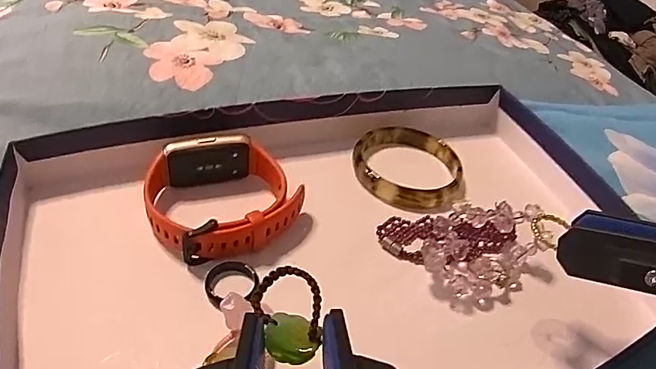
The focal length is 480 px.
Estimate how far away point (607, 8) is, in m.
1.272
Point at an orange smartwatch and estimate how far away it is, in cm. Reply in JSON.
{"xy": [214, 159], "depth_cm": 22.7}
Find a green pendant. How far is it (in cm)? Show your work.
Location: (286, 336)
Edge pixels: (291, 314), (291, 364)
Size in the image = 364 - 314 = 50 px
Real size: about 1.4 cm
Distance from the camera = focal length * real size / size in the image = 480 * 1.4 / 50 = 13.4 cm
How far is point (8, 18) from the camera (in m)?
0.496
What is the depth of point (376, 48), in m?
0.566
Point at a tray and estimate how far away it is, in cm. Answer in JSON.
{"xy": [94, 326], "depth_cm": 17.2}
